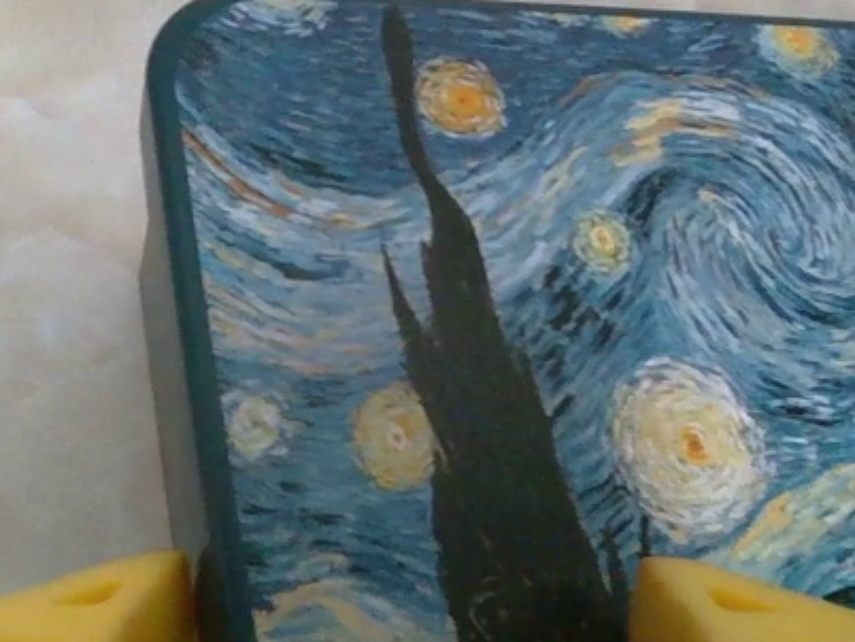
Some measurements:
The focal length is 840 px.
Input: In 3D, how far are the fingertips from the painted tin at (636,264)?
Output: 0.053 m
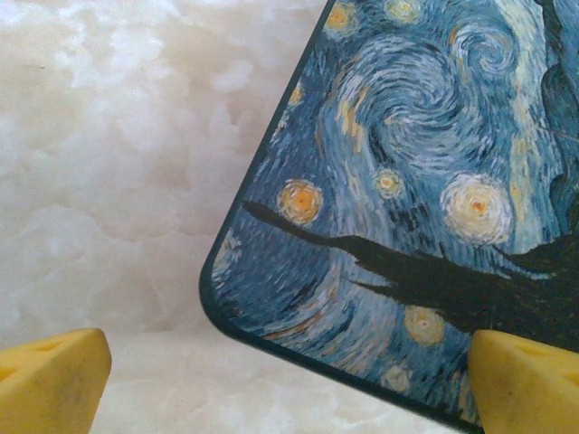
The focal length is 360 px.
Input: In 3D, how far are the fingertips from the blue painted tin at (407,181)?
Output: 0.060 m
